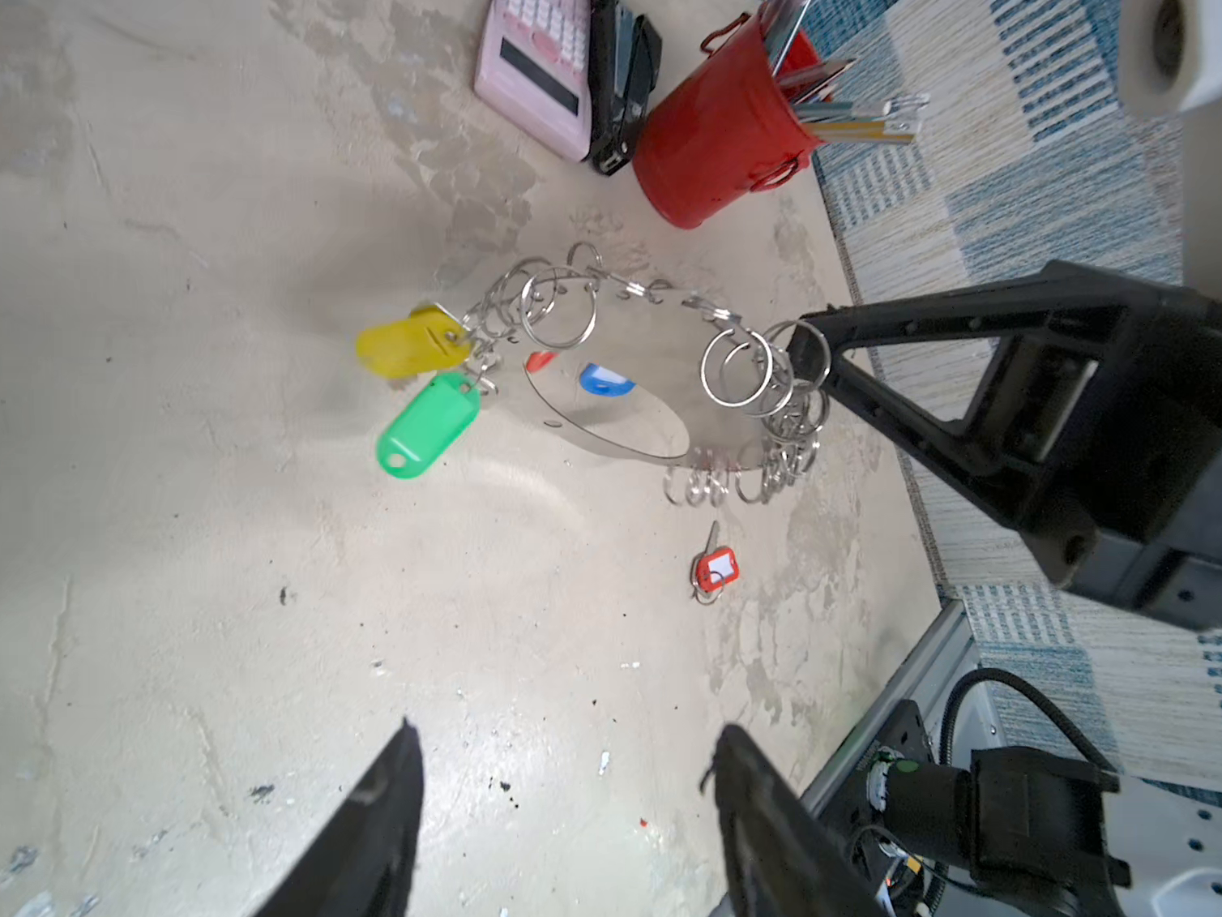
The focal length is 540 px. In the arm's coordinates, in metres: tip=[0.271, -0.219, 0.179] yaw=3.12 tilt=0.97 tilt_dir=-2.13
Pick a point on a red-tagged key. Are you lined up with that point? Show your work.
Red-tagged key: at (715, 568)
Where the gripper would land if it went straight down: (312, 686)
Error right in the image ≈ 0.255 m
Error up in the image ≈ 0.058 m
Image right, in the arm's axes = (cos(yaw), sin(yaw)) = (cos(3.12), sin(3.12)) = (-1.000, 0.022)
Image up, in the arm's axes = (-sin(yaw), cos(yaw)) = (-0.022, -1.000)
Move = error right × image right + error up × image up = 0.255 × (-1.000, 0.022) + 0.058 × (-0.022, -1.000) = (-0.256, -0.052) m
Goal = tip + move = (0.271, -0.219) + (-0.256, -0.052) = (0.015, -0.271) m
Distance to move = √((-0.256)² + (-0.052)²) = 0.261 m
Lined up (within 0.02 m)? 0.261 ≥ 0.02, so no
